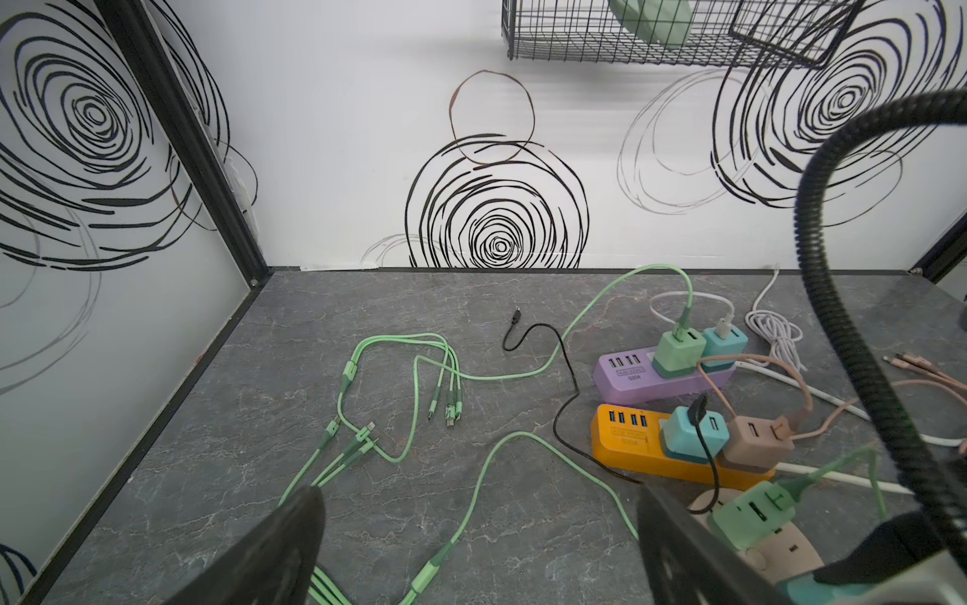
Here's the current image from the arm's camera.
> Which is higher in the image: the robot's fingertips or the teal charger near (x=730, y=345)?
The teal charger near (x=730, y=345) is higher in the image.
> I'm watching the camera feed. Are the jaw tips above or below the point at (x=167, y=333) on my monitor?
In the frame, the jaw tips are below the point at (x=167, y=333).
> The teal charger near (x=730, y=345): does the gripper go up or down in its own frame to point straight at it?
The gripper should go down.
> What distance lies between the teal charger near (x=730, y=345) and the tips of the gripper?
Around 15.1 inches to the teal charger near (x=730, y=345).
